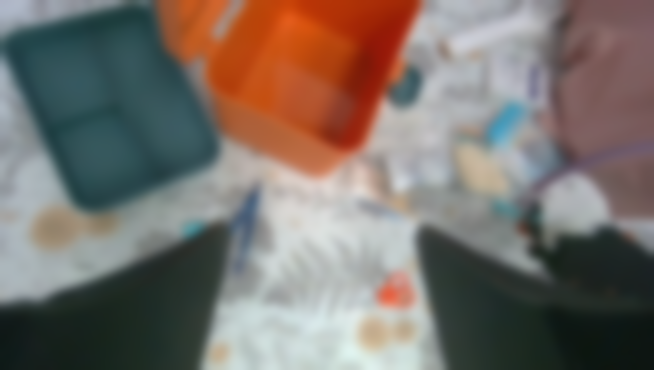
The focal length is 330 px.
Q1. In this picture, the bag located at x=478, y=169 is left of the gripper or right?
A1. right

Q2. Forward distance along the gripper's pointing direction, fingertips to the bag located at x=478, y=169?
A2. 23.6 cm

